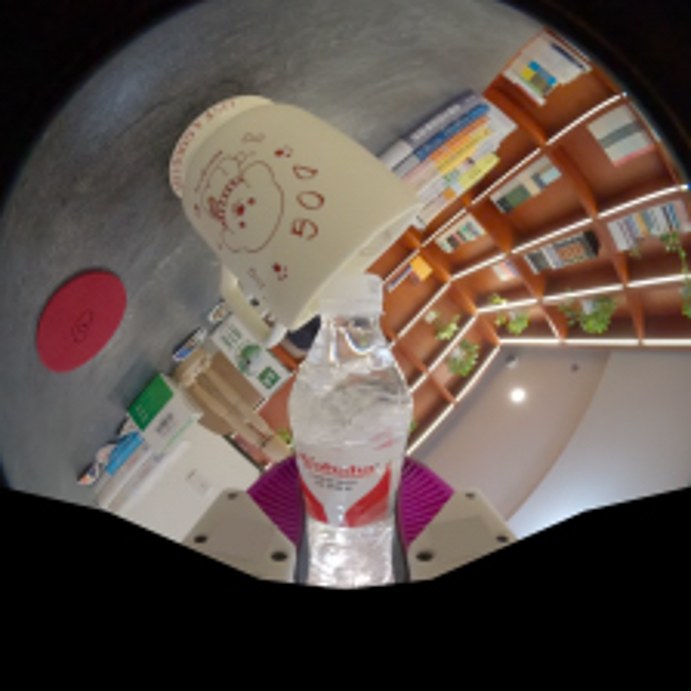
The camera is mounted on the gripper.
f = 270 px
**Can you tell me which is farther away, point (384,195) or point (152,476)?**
Point (152,476).

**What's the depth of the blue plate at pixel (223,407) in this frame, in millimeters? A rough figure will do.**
No blue plate in view.

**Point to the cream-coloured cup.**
(254,180)

